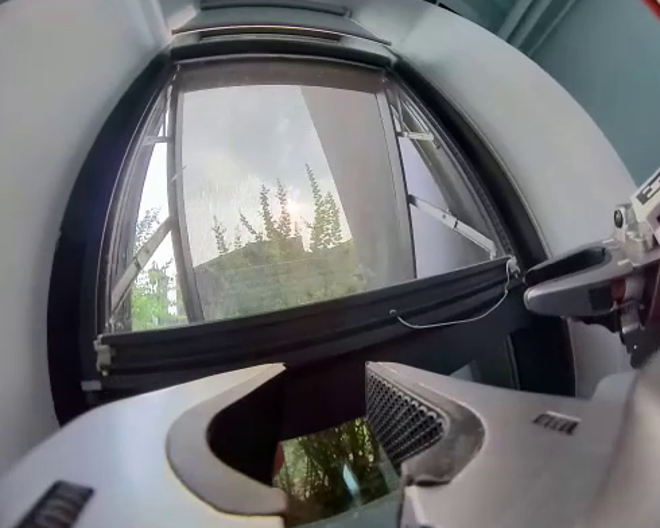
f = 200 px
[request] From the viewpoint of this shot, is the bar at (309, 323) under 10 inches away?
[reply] Yep
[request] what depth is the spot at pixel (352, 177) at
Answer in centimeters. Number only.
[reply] 60.1
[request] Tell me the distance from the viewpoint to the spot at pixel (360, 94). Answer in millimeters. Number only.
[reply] 591
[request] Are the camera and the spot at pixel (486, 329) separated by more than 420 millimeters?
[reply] Nope
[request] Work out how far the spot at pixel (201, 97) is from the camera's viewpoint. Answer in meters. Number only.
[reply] 0.444
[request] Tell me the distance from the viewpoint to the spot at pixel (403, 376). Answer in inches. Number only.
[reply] 3.4
